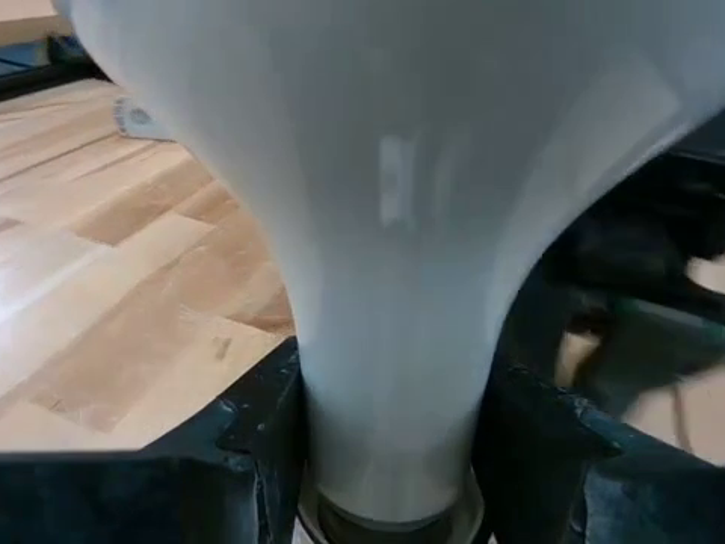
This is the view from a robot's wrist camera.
depth from camera for the surface at x=422, y=345
Give it in cm. Answer: 7.2cm
delta depth the surface at x=671, y=348 vs the surface at x=343, y=457? Give it in cm. Answer: 7.4cm
What's the depth to the surface at x=472, y=266? Give it in cm. Answer: 6.7cm
